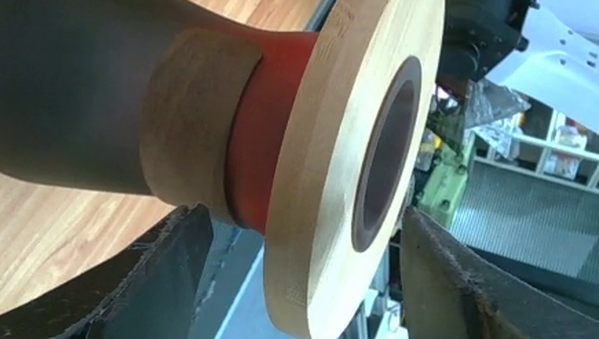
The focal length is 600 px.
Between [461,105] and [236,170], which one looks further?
[461,105]

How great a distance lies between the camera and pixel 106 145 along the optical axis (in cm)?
18.8

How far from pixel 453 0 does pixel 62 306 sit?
1.479 feet

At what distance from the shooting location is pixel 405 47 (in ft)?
0.529

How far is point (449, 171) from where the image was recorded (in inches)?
175.19

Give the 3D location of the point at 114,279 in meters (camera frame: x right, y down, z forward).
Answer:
(-0.030, 0.017, 0.096)

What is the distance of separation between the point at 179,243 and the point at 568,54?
449 mm

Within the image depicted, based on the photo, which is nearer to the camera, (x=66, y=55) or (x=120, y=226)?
(x=66, y=55)

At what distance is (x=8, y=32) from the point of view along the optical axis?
19.2 centimetres

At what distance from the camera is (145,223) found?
1.114ft

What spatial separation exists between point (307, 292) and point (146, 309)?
5.1 cm

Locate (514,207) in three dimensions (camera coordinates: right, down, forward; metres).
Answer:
(1.654, 0.290, 4.584)

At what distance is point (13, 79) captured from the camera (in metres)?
0.193

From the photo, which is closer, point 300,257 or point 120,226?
point 300,257

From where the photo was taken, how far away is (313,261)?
0.137m

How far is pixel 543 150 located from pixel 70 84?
15.928ft

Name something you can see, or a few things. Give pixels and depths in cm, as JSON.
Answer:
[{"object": "dark brown vessel", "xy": [54, 87], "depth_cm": 18.9}]

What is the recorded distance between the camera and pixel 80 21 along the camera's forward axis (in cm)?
19.0
